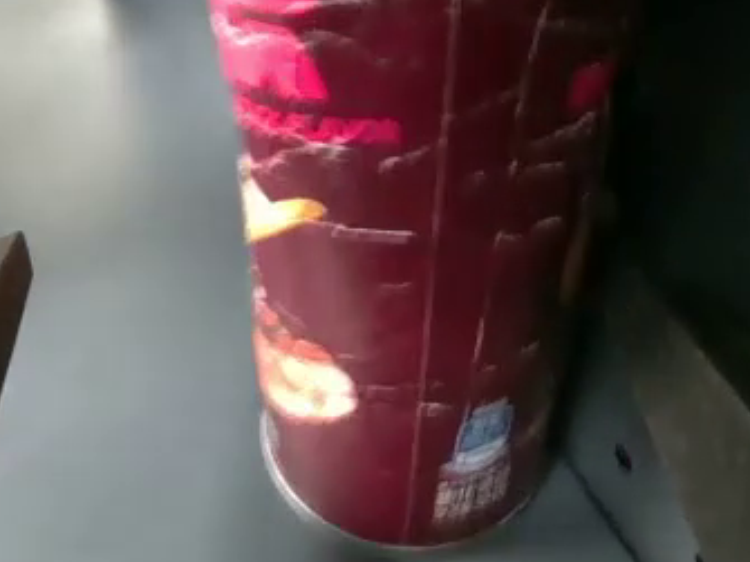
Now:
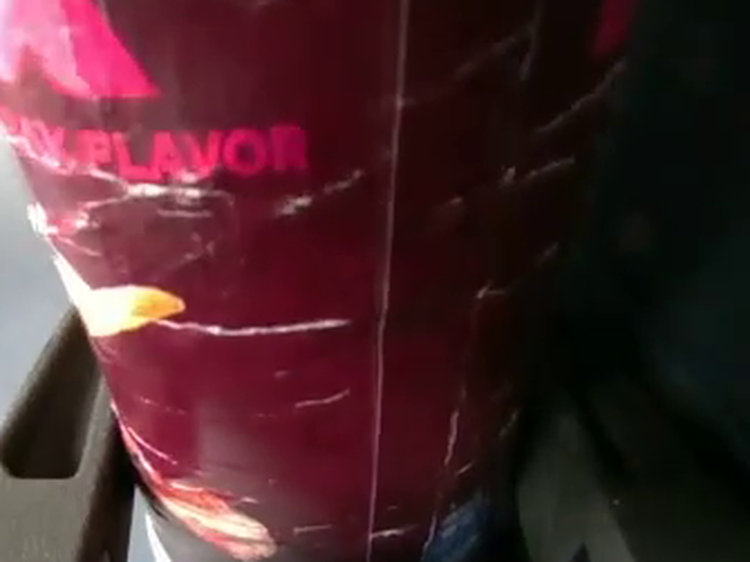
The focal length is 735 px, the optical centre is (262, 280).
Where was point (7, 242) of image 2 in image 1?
[95, 231]
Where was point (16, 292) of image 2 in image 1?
[109, 272]
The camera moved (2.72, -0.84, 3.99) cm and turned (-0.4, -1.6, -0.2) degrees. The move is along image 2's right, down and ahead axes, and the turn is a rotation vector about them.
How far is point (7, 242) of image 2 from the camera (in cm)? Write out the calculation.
Match in image 1: (95, 231)
Lens distortion: small
With the camera's turn undone = (95, 231) rotated by (0.4, 1.6, 0.2) degrees = (117, 226)
Disparity in x = 117 − 7 = 110 px
Pixels from centre = 117 − 262 = -145 px
Depth = (focal length × move right − pixels from centre × move ahead) / disparity = (735 × 2.72 − (-145) × 3.99) / 110 = (1999.2 − (-578.55)) / 110 = 2577.75 / 110 = 23.4 cm
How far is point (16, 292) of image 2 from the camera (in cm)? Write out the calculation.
Match in image 1: (109, 272)
Lens distortion: small
With the camera's turn undone = (109, 272) rotated by (0.4, 1.6, 0.2) degrees = (130, 266)
Disparity in x = 130 − 16 = 114 px
Pixels from centre = 130 − 262 = -132 px
Depth = (focal length × move right − pixels from centre × move ahead) / disparity = (735 × 2.72 − (-132) × 3.99) / 114 = (1999.2 − (-526.68)) / 114 = 2525.88 / 114 = 22.2 cm
